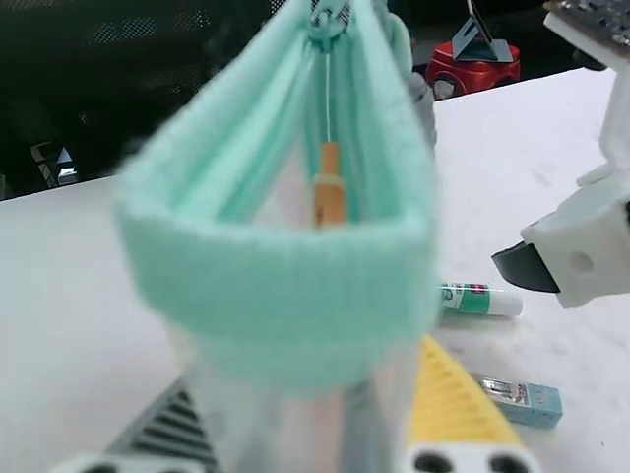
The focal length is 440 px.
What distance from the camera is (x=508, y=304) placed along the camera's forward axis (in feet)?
1.09

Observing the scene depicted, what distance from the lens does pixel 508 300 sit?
33.4 cm

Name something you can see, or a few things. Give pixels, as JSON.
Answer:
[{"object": "mint-green fabric pouch", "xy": [284, 257]}]
